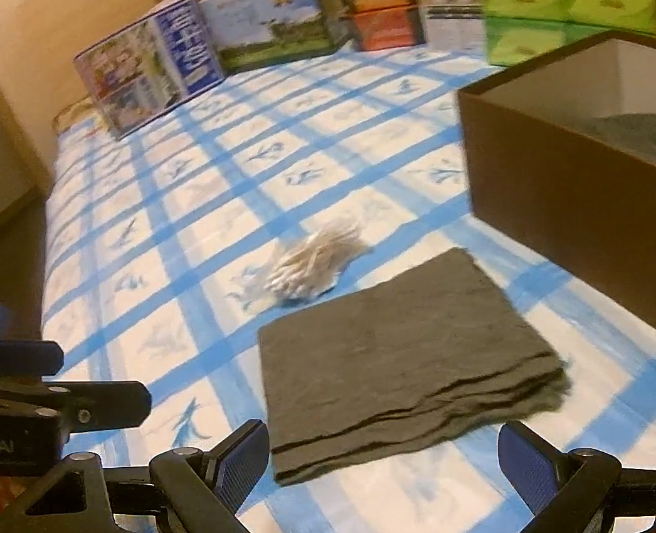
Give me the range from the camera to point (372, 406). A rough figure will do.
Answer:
That's 0.28 meters.
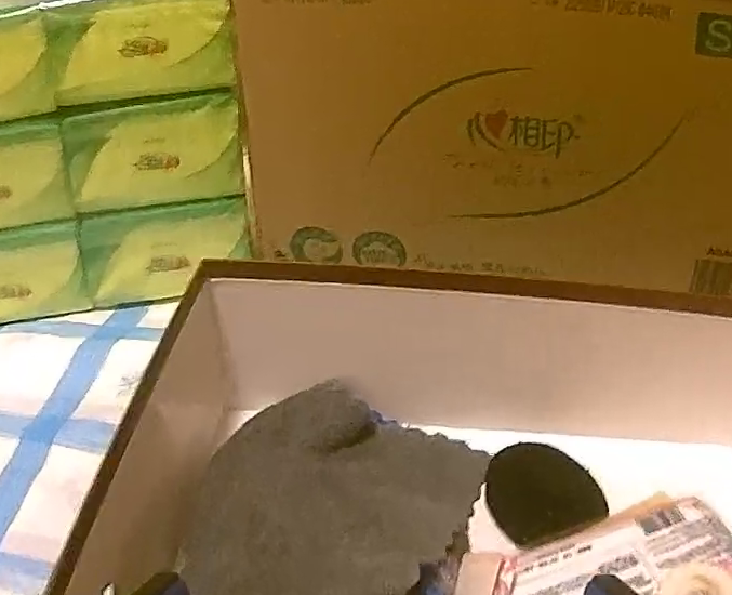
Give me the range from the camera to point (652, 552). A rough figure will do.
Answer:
That's 0.38 meters.
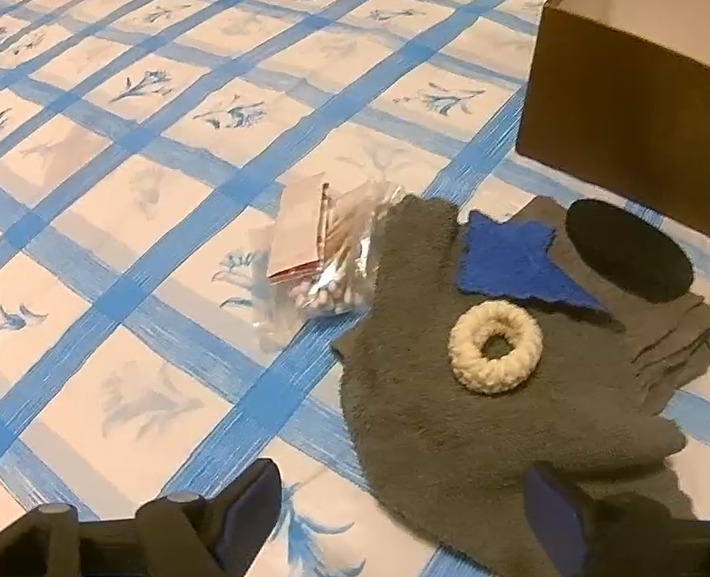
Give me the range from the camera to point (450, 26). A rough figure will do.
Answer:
That's 0.53 meters.
